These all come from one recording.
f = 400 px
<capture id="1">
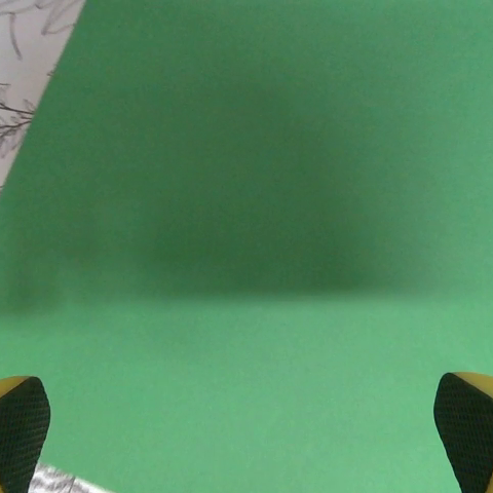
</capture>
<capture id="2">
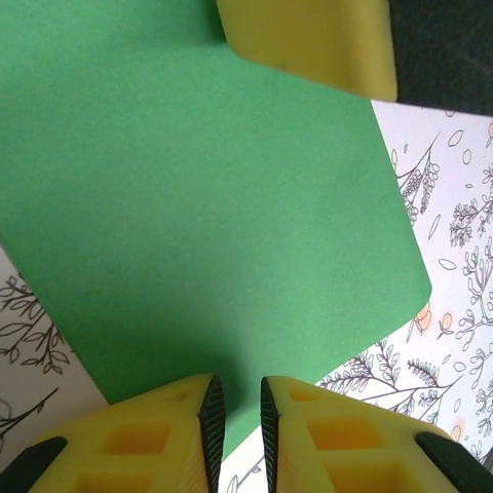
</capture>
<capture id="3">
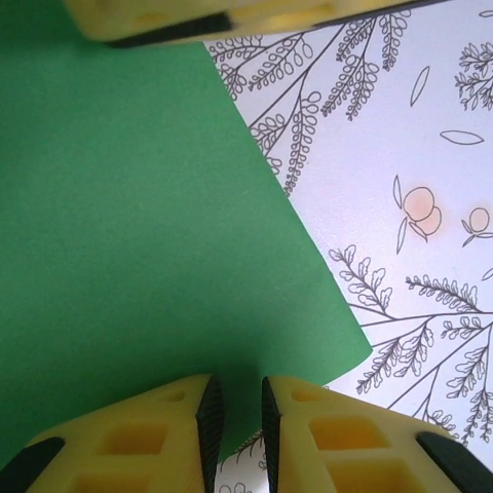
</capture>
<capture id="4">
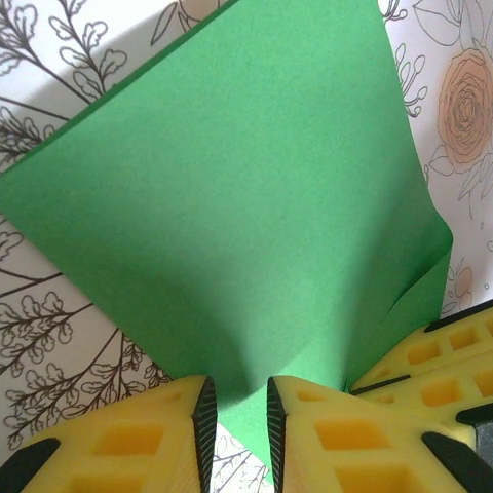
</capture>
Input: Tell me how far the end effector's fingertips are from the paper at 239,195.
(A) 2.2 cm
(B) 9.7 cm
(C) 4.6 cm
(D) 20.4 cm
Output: (C)
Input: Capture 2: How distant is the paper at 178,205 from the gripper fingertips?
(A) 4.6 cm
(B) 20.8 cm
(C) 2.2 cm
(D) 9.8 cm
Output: (A)
